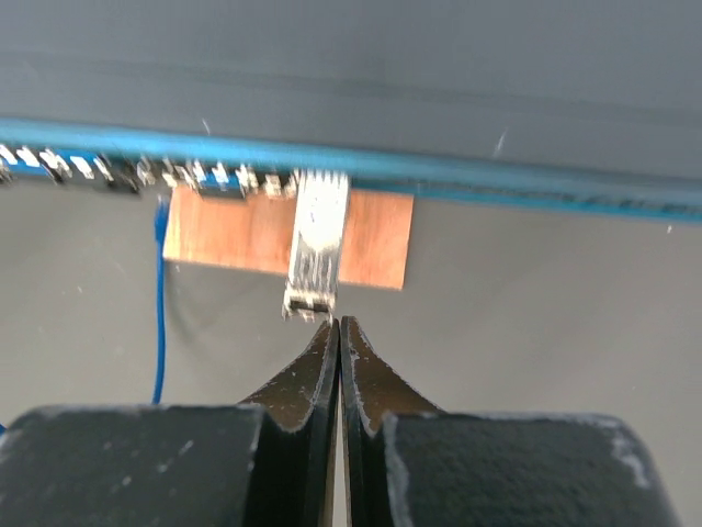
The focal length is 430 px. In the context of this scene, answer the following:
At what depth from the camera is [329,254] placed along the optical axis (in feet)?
0.383

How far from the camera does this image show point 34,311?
15.53 inches

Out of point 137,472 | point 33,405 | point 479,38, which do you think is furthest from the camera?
point 33,405

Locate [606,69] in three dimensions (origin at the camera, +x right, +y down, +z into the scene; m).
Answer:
(0.063, -0.049, 0.105)

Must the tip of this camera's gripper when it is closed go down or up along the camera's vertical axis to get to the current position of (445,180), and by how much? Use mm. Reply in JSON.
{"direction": "up", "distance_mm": 42}

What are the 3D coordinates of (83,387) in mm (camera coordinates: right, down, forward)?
(-247, 111, 393)

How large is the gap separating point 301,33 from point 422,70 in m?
0.031

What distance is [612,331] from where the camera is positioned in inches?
16.15

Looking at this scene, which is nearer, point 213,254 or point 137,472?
point 137,472

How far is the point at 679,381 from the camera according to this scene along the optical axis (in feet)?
1.346

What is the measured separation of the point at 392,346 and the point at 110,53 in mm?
337

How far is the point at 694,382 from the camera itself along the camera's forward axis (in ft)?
1.348

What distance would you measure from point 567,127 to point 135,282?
15.38 inches

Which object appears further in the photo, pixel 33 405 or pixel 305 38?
pixel 33 405

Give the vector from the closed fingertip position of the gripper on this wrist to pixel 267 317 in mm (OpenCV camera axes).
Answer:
(-74, 27, 251)

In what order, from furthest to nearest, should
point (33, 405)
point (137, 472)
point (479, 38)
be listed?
point (33, 405), point (479, 38), point (137, 472)

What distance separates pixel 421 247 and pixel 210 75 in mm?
319

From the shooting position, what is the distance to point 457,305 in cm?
40.6

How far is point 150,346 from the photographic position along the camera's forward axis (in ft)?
1.300

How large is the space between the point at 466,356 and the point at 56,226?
0.404 m

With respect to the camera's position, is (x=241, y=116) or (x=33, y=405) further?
(x=33, y=405)

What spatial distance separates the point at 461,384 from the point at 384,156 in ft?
1.118

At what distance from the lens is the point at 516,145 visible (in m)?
0.106

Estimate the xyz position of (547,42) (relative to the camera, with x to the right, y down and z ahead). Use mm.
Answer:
(49, -55, 105)

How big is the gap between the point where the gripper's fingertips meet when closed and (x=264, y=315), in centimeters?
26.4

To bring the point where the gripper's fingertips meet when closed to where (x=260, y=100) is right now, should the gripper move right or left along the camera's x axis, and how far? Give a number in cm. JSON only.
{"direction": "left", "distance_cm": 1.9}

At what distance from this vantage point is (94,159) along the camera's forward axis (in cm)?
11.5
